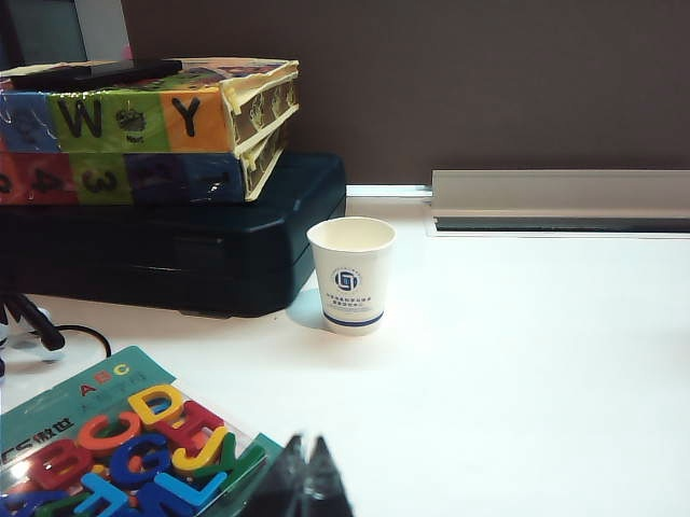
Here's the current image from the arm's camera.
Seen from the camera, the spot at pixel (433, 449) lies at a depth of 12.2 inches.
The distance between the lens and the spot at pixel (110, 84) is 18.0 inches.
Between the dark blue case near (171, 248) and the colourful alphabet box near (152, 119), the distance is 4.3 inches.
Comparing how far the spot at pixel (623, 222) and the white table near (518, 355) are from the camera, the nearer is the white table near (518, 355).
The segment joining the spot at pixel (307, 307) and the white table near (518, 355) has a length of 7.5 inches.
The range from the camera to the dark blue case near (171, 248) is 17.0 inches.
